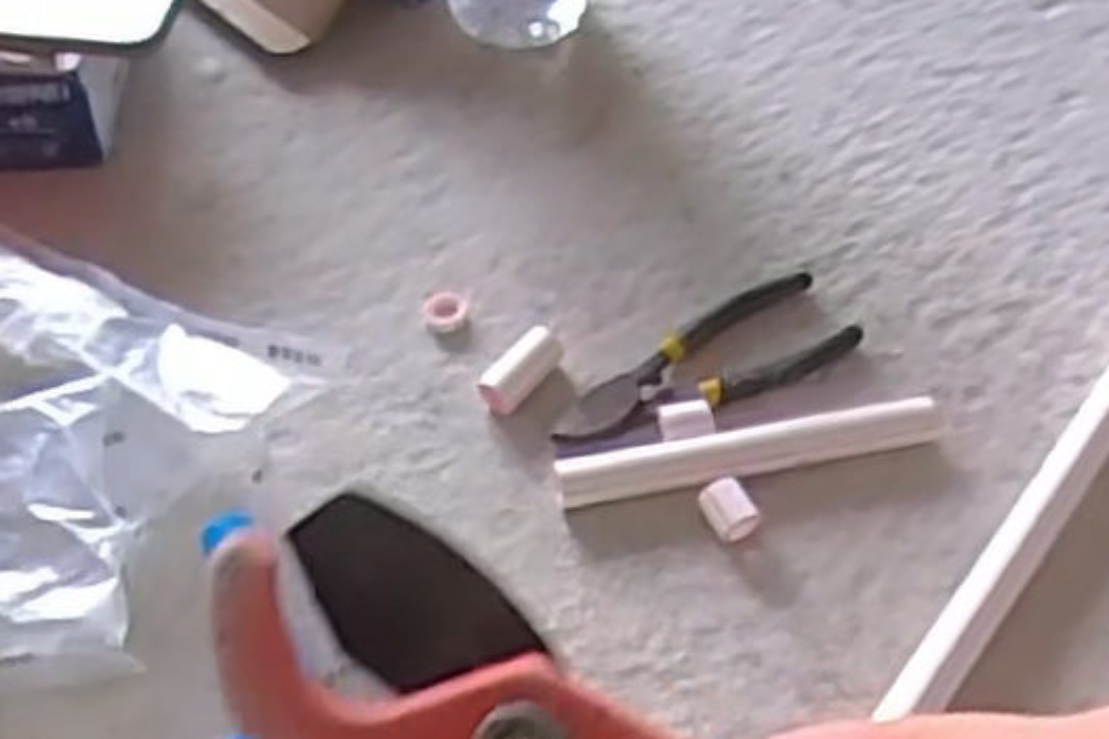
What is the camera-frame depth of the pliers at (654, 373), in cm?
68.4
